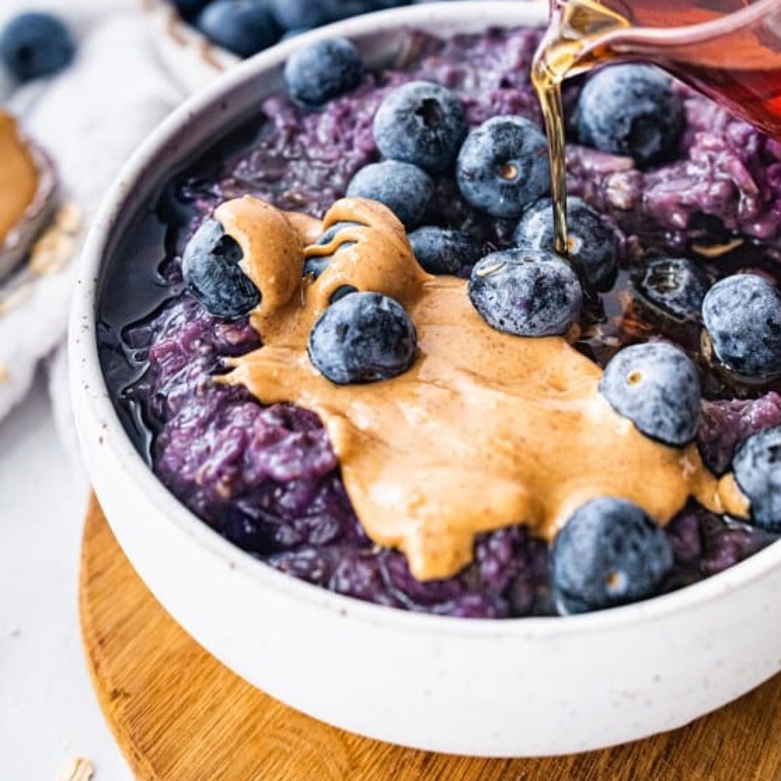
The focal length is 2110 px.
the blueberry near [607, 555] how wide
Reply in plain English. The width of the blueberry near [607, 555] is 1.6 centimetres.
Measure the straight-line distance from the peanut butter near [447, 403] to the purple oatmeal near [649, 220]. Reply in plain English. The peanut butter near [447, 403] and the purple oatmeal near [649, 220] sit about 5.7 centimetres from each other.
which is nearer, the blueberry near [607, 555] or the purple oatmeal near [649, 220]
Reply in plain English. The blueberry near [607, 555] and the purple oatmeal near [649, 220] differ in depth, and the closer of them is the blueberry.
